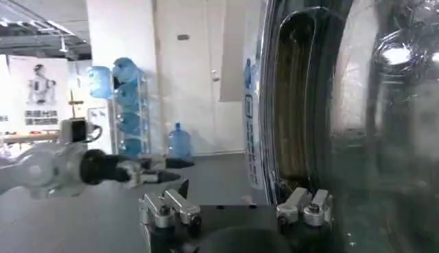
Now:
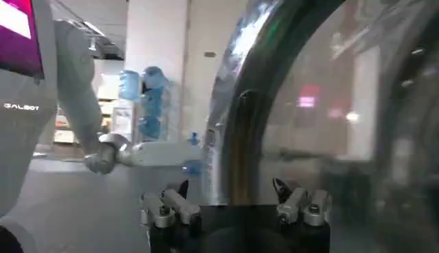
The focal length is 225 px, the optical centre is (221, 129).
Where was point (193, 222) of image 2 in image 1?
on the gripper
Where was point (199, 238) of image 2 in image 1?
on the gripper
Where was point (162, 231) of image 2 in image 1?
on the gripper
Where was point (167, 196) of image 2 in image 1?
on the gripper
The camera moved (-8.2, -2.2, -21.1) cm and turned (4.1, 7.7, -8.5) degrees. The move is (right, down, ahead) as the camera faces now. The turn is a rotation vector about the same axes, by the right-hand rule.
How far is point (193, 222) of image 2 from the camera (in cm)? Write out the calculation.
In image 1: it moves with the camera, so can't triangulate
Depth by eye ≈ 13.0 cm
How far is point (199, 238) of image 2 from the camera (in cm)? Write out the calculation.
In image 1: it moves with the camera, so can't triangulate
Depth by eye ≈ 12.3 cm
